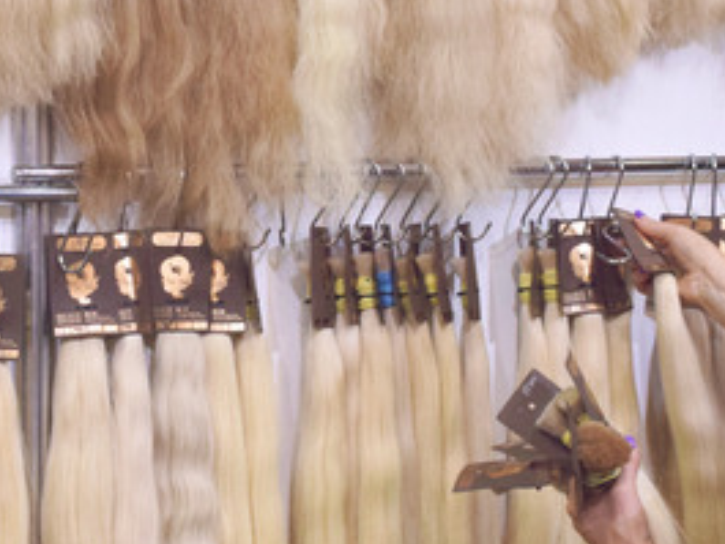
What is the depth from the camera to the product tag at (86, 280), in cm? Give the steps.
Opposite edges: (86, 233), (86, 338)
Real size across the view ≈ 16.7 cm
Size in pixels = 338 - 233 = 105 px
Focal length ≈ 1520 px
Distance = focal length * real size / size in pixels = 1520 * 16.7 / 105 = 241.8 cm
